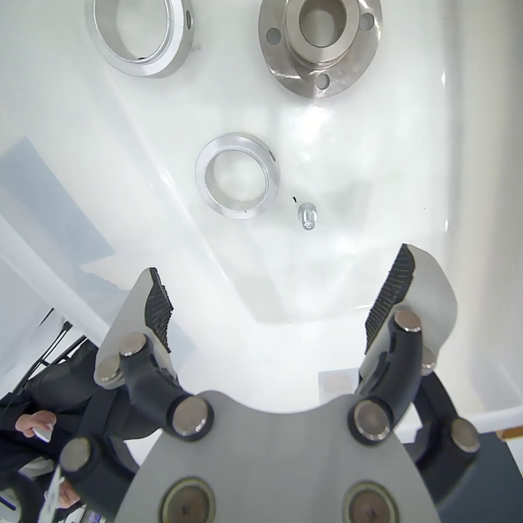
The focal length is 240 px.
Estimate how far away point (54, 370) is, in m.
0.856
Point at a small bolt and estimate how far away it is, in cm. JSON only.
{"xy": [307, 216], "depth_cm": 15.9}
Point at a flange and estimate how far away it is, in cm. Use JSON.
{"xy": [319, 45], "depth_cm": 9.9}
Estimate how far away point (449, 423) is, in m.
0.065
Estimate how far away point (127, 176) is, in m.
0.158
